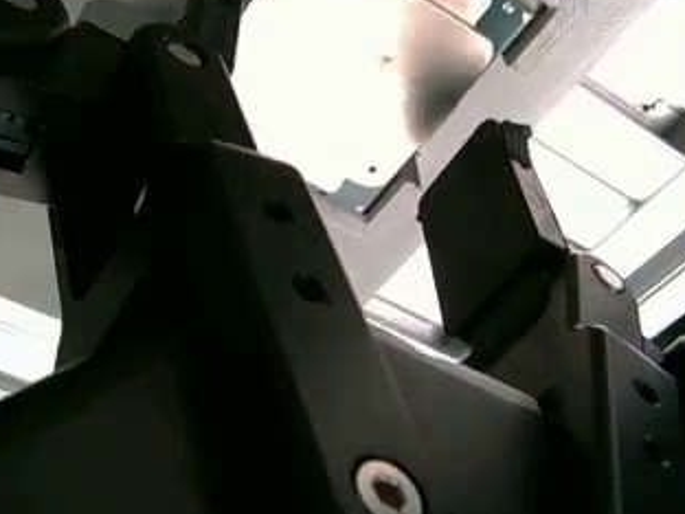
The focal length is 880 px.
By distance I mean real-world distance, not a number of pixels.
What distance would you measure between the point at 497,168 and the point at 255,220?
73 millimetres

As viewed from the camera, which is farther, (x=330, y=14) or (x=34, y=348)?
(x=34, y=348)

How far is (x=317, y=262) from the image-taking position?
0.089m

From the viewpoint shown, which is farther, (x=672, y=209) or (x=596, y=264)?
(x=672, y=209)

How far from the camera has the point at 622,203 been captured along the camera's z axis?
0.206 meters

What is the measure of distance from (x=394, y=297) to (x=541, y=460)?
0.127 metres

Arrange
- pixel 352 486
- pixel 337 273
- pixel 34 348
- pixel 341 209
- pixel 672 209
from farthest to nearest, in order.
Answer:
pixel 34 348 > pixel 672 209 > pixel 341 209 > pixel 337 273 > pixel 352 486

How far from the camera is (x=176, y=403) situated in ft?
0.247

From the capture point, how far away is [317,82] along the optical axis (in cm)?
15.5

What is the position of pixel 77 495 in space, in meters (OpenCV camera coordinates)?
(-0.020, 0.018, 0.063)

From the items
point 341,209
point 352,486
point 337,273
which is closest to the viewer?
point 352,486

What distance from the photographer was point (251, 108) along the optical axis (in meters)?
0.159

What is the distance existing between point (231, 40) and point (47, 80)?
0.034m

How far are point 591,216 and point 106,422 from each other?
0.160 meters

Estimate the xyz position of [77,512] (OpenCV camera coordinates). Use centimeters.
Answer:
(-1.9, 1.9, 6.2)

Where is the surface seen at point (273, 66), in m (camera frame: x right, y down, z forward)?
(-0.012, -0.033, 0.152)

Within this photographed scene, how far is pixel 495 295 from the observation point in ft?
0.455

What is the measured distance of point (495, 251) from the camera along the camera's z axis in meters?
0.142

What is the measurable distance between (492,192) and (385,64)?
1.14 inches

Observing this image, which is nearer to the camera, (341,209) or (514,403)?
(514,403)

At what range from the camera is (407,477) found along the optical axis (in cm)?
7.2

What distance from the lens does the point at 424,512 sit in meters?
0.070

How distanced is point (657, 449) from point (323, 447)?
0.149ft
